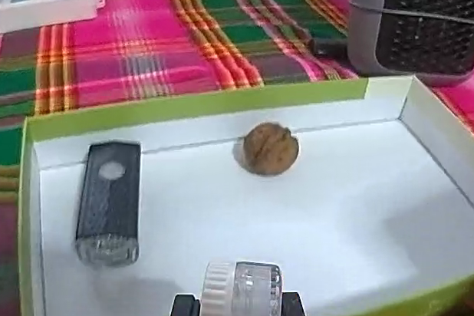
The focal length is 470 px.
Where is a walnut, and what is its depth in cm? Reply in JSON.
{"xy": [271, 149], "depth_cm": 24.7}
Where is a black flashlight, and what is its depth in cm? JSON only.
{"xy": [107, 204], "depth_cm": 20.5}
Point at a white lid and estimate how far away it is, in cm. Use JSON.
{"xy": [241, 315], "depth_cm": 10.3}
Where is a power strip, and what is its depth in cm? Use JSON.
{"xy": [37, 4], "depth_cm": 37.2}
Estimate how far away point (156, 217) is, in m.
0.232
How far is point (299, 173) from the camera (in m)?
0.264
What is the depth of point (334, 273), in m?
0.217
